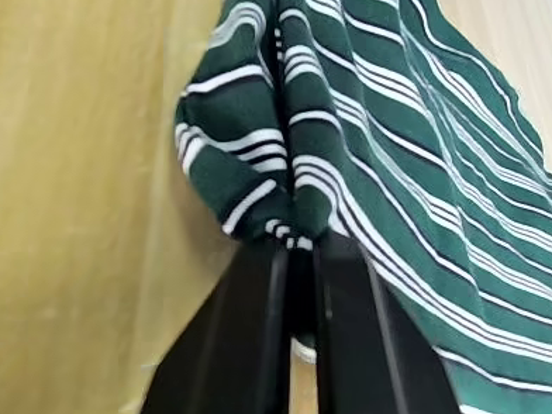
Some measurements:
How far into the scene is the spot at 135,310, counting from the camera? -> ~0.105 metres
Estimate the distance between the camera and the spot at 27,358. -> ~0.089 metres
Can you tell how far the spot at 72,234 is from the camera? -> ~0.101 metres
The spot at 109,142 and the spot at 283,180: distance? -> ~0.049 metres
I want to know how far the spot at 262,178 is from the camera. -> ~0.103 metres
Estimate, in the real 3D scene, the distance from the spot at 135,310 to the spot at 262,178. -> ~0.046 metres
